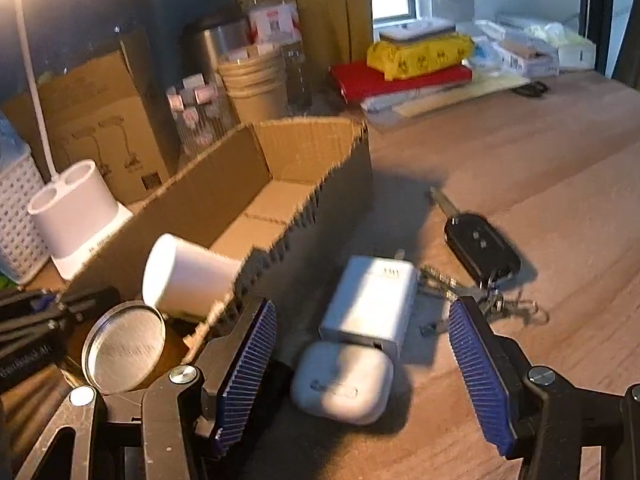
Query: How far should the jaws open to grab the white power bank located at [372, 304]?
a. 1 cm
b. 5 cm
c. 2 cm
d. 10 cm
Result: b.
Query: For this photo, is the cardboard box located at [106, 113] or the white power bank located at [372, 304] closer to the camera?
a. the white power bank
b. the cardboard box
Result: a.
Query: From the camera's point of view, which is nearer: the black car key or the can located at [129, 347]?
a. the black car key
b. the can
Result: b.
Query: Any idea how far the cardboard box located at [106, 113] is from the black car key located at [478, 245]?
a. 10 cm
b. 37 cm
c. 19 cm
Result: b.
